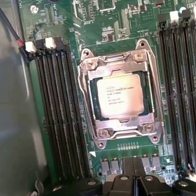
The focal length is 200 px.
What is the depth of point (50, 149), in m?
0.215
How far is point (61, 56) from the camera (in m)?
0.200
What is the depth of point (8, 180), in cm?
16.4
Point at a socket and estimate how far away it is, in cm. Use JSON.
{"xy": [121, 93], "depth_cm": 19.1}
